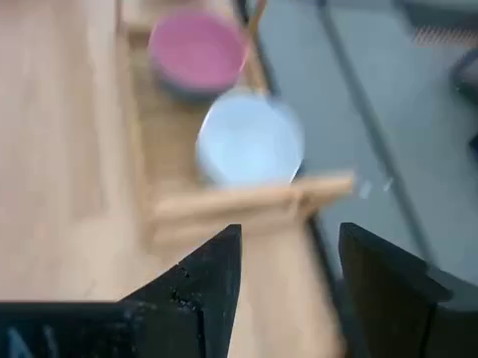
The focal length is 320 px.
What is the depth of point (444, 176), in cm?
196.2
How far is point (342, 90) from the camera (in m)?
1.949
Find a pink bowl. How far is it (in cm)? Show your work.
Position in the image: (198, 46)
Endpoints: (151, 37), (243, 64)
Span in pixels = sqrt((243 - 151)**2 + (64 - 37)**2) = 96 px
Physical span ~ 15.0 cm
Depth = focal length * physical span / span in pixels = 320 * 15.0 / 96 = 50.0 cm
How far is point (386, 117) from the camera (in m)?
1.993
